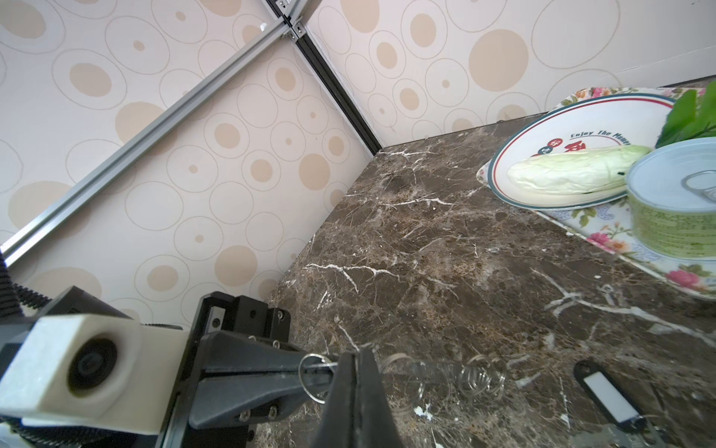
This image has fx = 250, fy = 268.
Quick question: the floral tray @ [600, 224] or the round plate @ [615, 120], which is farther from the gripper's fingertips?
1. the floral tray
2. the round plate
2
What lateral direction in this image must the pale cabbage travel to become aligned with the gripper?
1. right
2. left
2
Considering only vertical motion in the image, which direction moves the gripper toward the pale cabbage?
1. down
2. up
2
